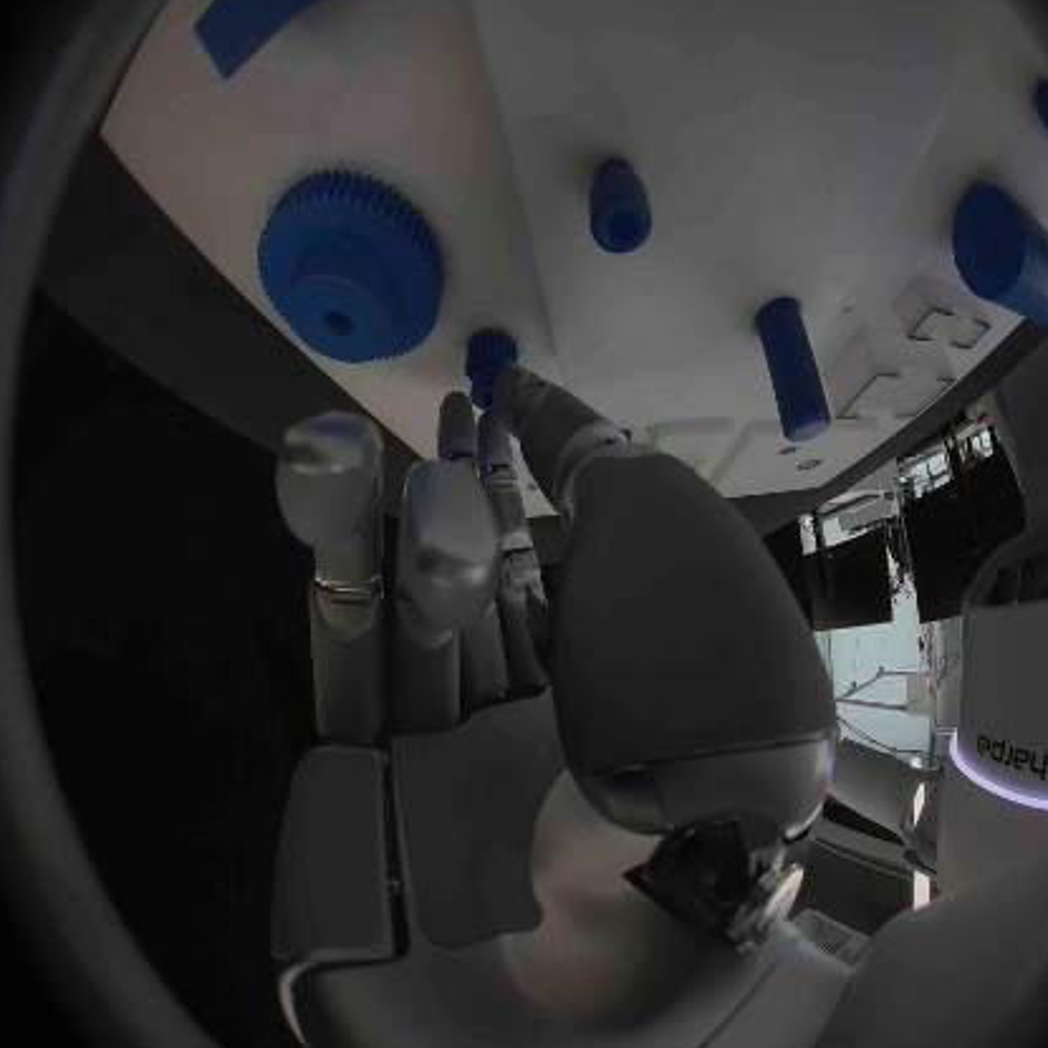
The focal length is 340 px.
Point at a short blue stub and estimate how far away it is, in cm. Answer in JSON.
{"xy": [622, 203], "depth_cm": 5.7}
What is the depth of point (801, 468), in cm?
25.3
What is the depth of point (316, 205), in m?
0.058
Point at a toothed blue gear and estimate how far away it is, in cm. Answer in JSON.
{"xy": [352, 261], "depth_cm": 7.1}
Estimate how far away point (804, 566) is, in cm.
138.9
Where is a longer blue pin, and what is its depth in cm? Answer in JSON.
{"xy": [791, 367], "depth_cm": 8.9}
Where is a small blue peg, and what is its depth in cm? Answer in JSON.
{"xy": [491, 357], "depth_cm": 12.5}
